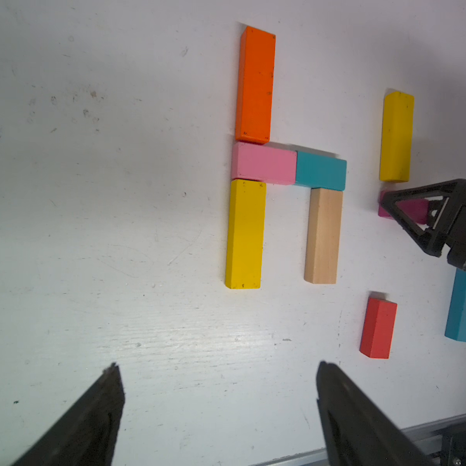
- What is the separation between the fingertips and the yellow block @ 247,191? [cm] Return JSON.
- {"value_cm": 15.5}
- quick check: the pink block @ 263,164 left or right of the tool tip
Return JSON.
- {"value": "right"}
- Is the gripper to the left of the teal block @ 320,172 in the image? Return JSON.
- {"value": true}
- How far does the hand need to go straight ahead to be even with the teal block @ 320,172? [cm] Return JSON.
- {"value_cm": 18.4}
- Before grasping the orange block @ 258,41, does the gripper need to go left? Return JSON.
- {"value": false}
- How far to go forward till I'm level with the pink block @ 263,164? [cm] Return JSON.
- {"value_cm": 16.6}
